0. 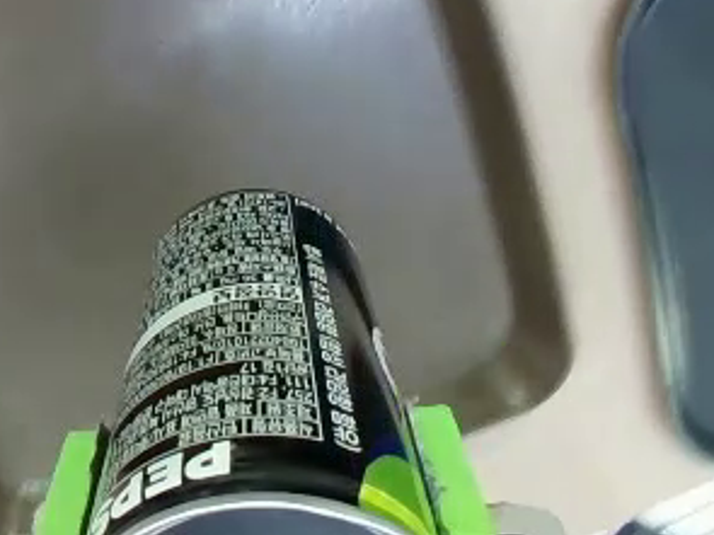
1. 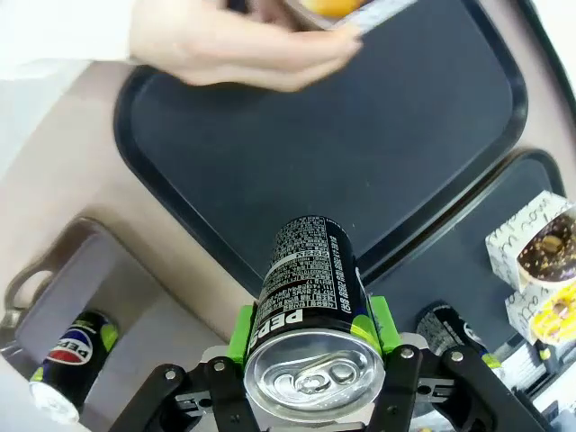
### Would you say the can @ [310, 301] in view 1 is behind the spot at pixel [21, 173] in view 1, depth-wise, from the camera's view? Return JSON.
{"result": false}

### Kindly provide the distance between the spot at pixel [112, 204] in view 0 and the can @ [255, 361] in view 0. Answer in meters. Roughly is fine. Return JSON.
{"result_m": 0.24}

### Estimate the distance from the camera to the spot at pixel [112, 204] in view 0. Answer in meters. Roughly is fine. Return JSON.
{"result_m": 0.35}

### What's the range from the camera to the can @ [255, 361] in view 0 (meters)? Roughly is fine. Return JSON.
{"result_m": 0.13}

